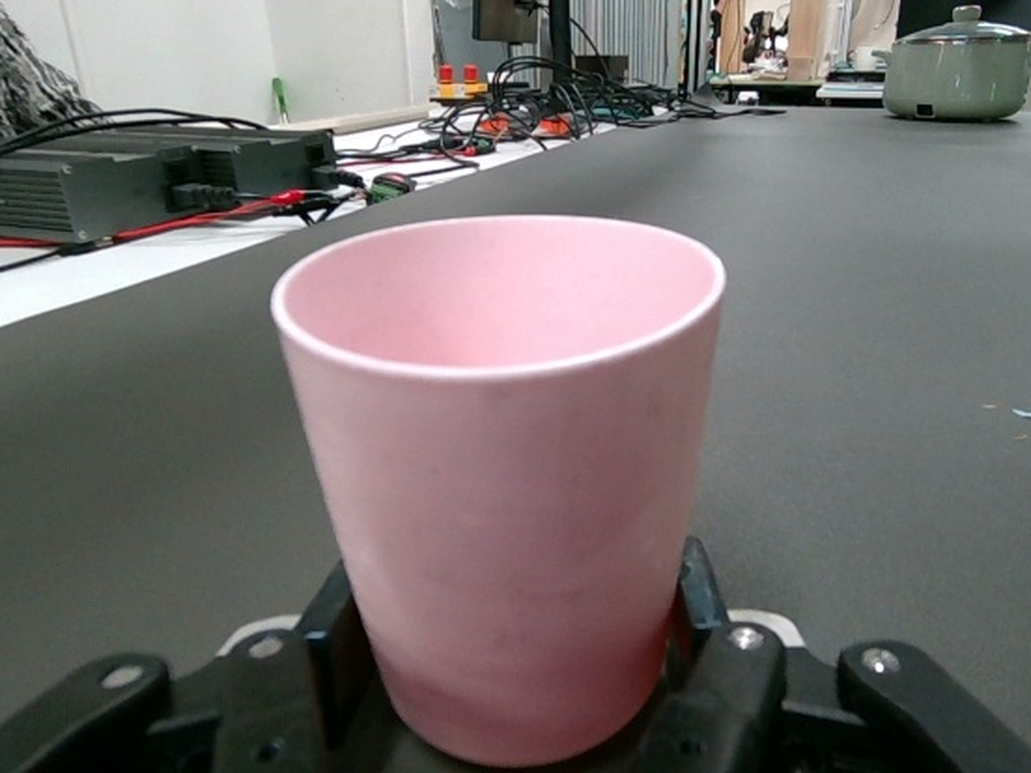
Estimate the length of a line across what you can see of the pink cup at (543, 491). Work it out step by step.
Real span ≈ 5.6 cm
Opposite edges: (324, 491), (693, 491)
Span in pixels = 693 − 324 = 369 px
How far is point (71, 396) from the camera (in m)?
0.267
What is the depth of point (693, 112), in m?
1.396
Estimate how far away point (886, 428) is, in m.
0.238
